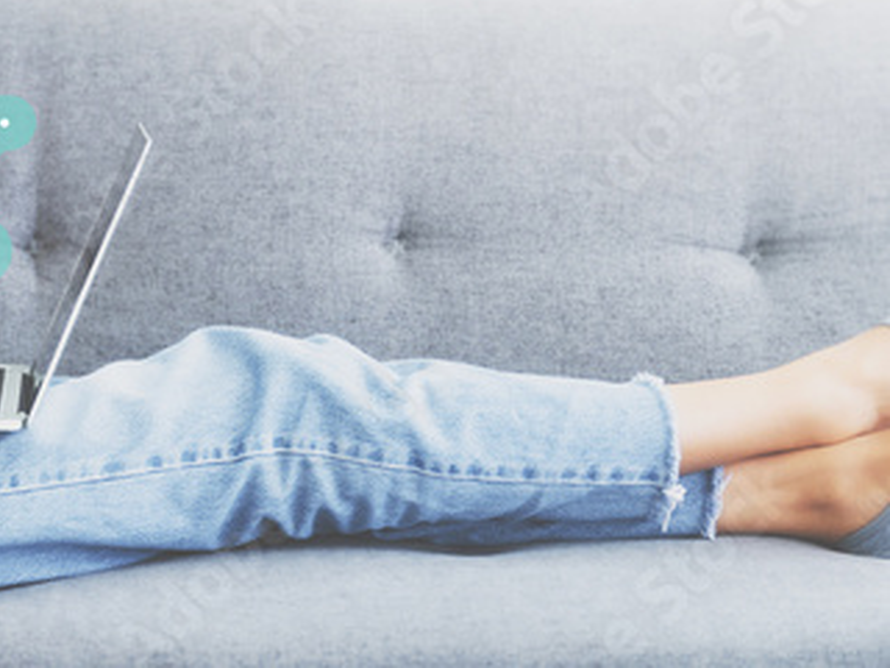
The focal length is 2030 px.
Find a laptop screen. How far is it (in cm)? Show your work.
Location: (90, 263)
Edge pixels: (29, 410), (143, 129)
Size in pixels = √((143 − 29)² + (410 − 129)²) = 303 px
Physical size ≈ 22.6 cm
Depth = focal length × physical size / size in pixels = 2030 × 22.6 / 303 = 151.4 cm
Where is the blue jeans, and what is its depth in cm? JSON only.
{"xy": [148, 480], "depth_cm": 138.9}
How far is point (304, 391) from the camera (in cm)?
142.5
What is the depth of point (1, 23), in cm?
175.9
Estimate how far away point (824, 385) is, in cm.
145.7
